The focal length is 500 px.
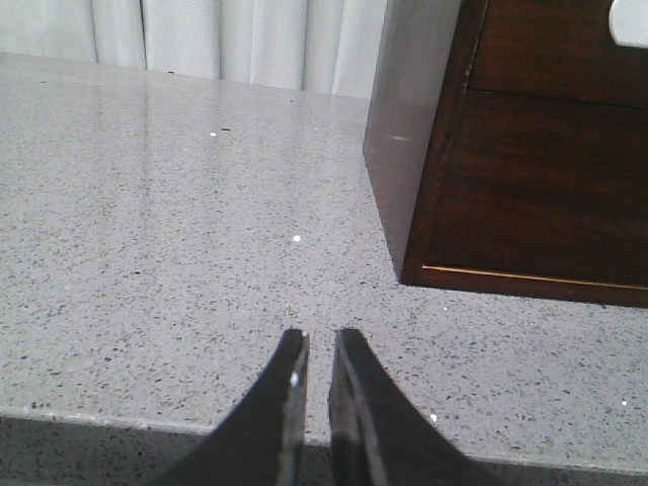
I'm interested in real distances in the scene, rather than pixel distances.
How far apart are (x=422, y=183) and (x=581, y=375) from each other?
0.404ft

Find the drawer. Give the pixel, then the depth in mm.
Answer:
(547, 52), 239 mm

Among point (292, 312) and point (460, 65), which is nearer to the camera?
point (460, 65)

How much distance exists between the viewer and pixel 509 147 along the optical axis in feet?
0.857

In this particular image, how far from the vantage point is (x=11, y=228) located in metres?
0.319

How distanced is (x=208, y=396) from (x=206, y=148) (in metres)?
0.320

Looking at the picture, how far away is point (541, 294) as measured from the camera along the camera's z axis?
30.2 centimetres

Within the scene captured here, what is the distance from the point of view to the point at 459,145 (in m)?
0.262

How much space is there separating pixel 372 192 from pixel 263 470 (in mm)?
381

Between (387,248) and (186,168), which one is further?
(186,168)

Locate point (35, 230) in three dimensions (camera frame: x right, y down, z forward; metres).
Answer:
(-0.183, 0.005, 0.319)

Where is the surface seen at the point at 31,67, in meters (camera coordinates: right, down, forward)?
(-0.419, -0.222, 0.721)

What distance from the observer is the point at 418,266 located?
0.297 metres

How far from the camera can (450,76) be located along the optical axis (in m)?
0.244

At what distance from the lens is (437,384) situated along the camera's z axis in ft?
0.764

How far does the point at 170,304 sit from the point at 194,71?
597 millimetres

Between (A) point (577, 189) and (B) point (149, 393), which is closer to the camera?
(B) point (149, 393)

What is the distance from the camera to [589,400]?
0.765 ft
